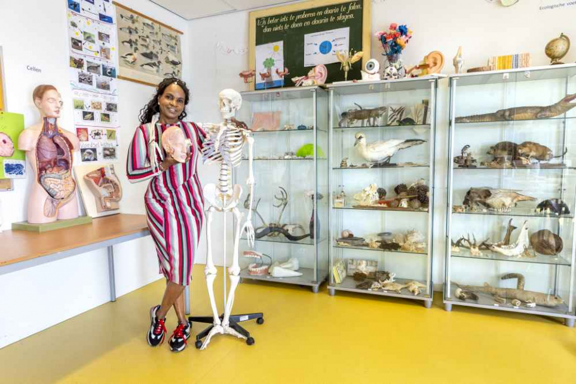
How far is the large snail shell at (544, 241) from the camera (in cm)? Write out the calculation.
Endpoints: (529, 242), (563, 242)
Actual span: about 28.8 cm
Span in the image = 563 - 529 = 34 px
Focal length: about 360 px
Depth = focal length * actual span / span in the image = 360 * 28.8 / 34 = 304.9 cm
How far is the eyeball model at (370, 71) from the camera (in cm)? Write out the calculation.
Endpoints: (370, 58), (370, 80)
Actual span: about 20.9 cm
Span in the image = 80 - 58 = 22 px
Depth = focal length * actual span / span in the image = 360 * 20.9 / 22 = 342.0 cm
